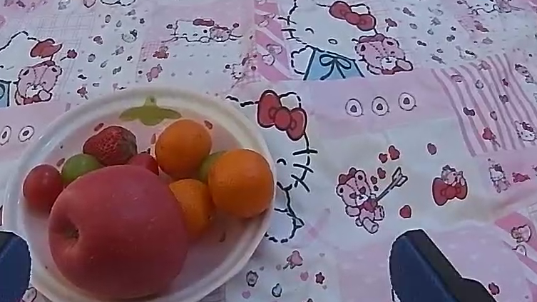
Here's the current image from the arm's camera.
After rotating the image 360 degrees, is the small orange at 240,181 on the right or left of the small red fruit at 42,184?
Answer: right
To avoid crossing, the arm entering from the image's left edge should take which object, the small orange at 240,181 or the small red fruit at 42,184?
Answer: the small red fruit
